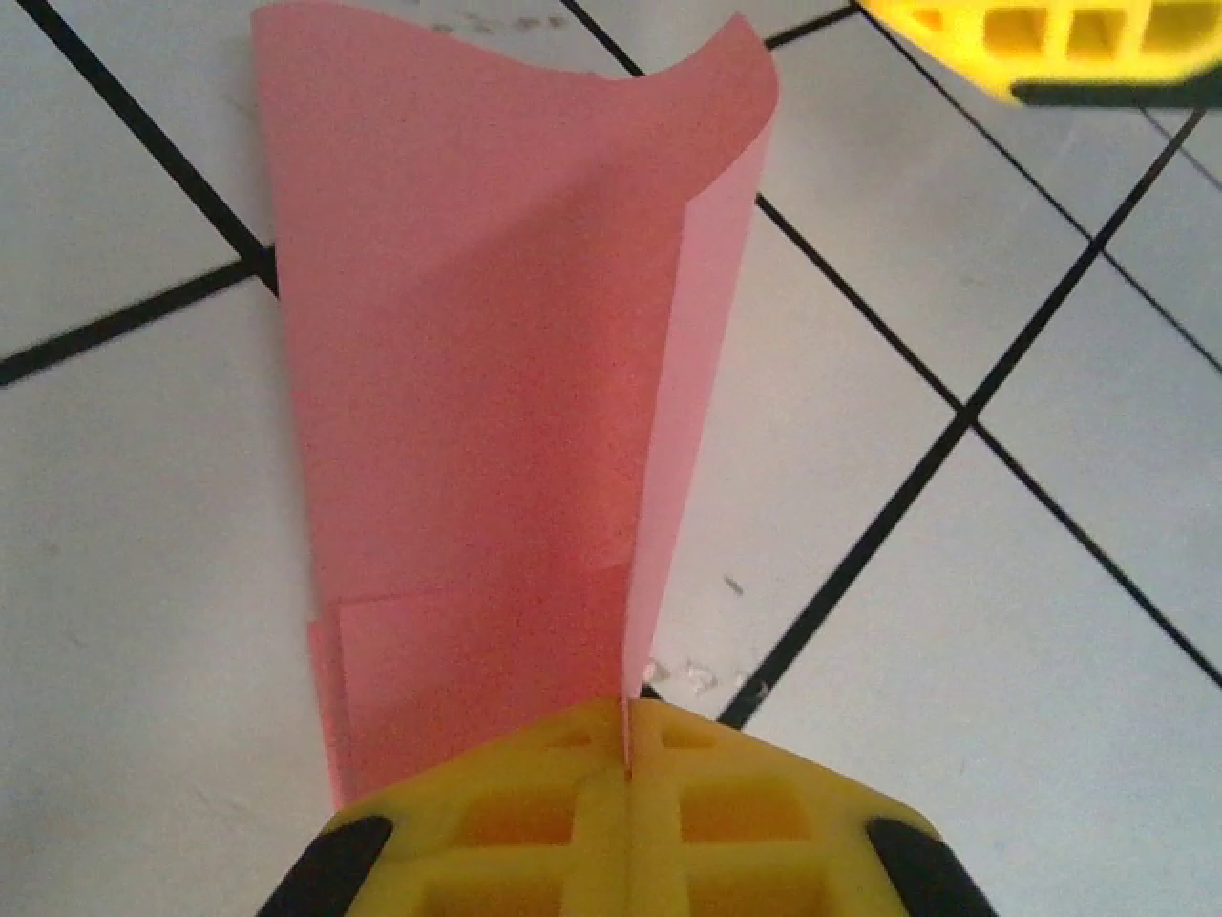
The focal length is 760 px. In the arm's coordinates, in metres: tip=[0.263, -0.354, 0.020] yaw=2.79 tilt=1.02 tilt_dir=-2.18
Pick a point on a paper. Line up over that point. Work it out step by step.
Paper: pixel (510, 237)
Where the gripper would land: (586, 750)
Gap right in the image ≈ -0.018 m
Gap up in the image ≈ 0.082 m
Image right, in the arm's axes = (cos(yaw), sin(yaw)) = (cos(2.79), sin(2.79)) = (-0.939, 0.344)
Image up, in the arm's axes = (-sin(yaw), cos(yaw)) = (-0.344, -0.939)
Move = gap right * image right + gap up * image up = -0.018 * (-0.939, 0.344) + 0.082 * (-0.344, -0.939) = (-0.011, -0.083) m
Goal = tip + move = (0.263, -0.354) + (-0.011, -0.083) = (0.252, -0.437) m
Distance to move = sqrt((-0.011)^2 + (-0.083)^2) = 0.084 m
Lined up to begin with (within 0.02 m)? 0.084 >= 0.02, so no
